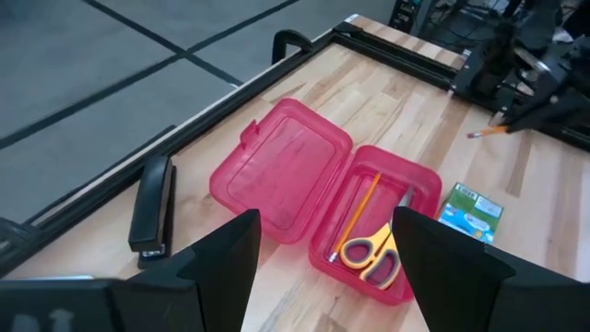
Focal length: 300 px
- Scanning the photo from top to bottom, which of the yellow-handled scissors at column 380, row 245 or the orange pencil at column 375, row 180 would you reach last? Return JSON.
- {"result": "the yellow-handled scissors"}
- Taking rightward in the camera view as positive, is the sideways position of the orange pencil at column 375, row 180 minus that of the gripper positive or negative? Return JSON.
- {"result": "positive"}
